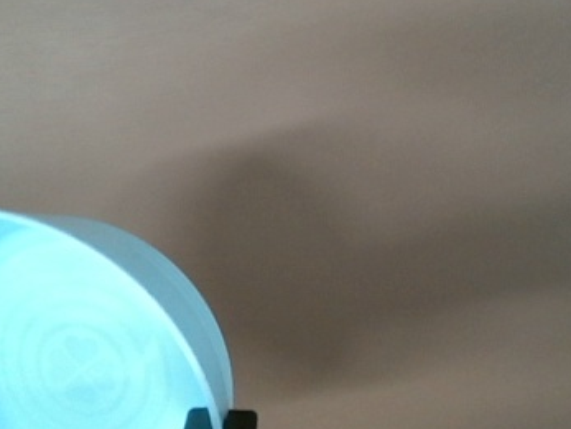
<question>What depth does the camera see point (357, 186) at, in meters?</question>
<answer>Its depth is about 0.260 m.</answer>
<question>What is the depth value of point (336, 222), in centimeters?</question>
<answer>I'd estimate 26.5 cm.</answer>
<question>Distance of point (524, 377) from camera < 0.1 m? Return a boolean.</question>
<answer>false</answer>
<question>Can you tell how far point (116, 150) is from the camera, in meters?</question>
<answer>0.269 m, roughly.</answer>
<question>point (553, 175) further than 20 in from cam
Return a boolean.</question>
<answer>false</answer>
